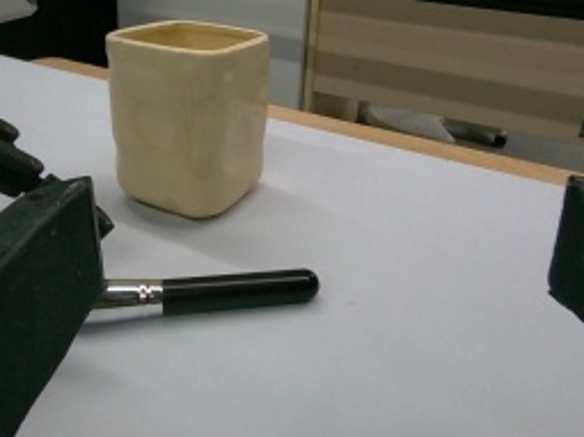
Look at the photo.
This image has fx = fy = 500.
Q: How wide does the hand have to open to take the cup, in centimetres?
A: 9.5 cm
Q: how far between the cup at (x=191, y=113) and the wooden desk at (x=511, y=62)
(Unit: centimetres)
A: 126.4 cm
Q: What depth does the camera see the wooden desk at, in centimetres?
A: 132.8 cm
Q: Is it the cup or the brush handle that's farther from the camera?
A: The cup
